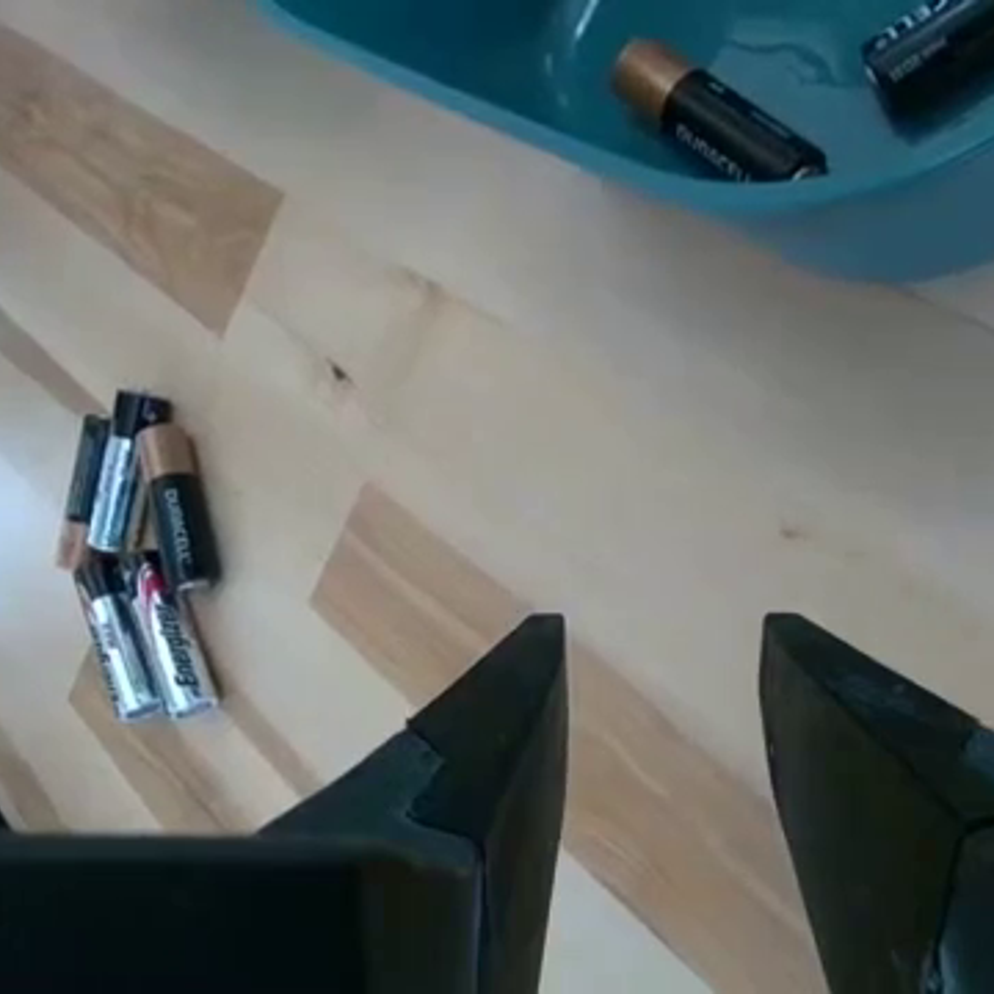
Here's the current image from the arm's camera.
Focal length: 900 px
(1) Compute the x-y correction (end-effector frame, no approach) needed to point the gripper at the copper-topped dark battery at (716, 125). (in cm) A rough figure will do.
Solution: right by 2, up by 6
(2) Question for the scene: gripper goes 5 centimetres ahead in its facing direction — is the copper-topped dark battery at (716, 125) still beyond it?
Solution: Yes.
